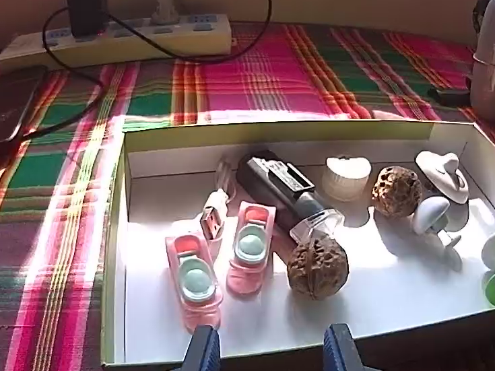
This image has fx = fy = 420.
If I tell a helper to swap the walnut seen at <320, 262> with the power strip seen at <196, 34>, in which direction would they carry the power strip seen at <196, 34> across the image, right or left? Right.
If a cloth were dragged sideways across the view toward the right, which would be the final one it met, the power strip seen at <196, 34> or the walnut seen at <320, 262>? The walnut.
